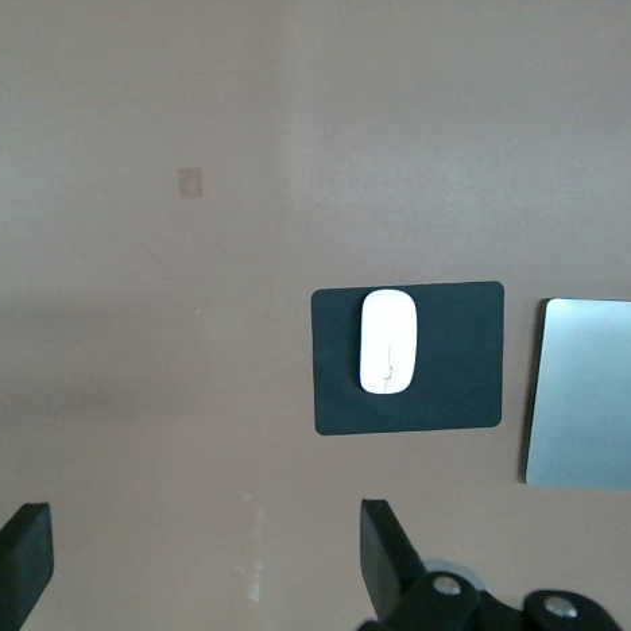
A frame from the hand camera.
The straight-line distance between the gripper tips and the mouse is 0.427 meters.
